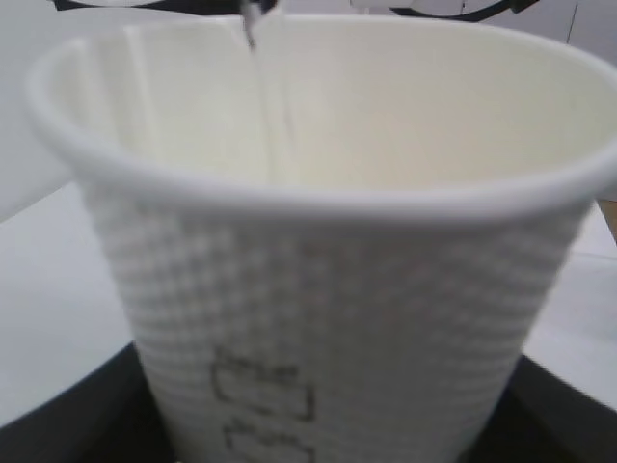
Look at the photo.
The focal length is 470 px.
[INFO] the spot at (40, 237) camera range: 45.6 cm.
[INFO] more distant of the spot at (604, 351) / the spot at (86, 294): The spot at (86, 294).
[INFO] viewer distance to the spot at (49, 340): 33.8 cm.
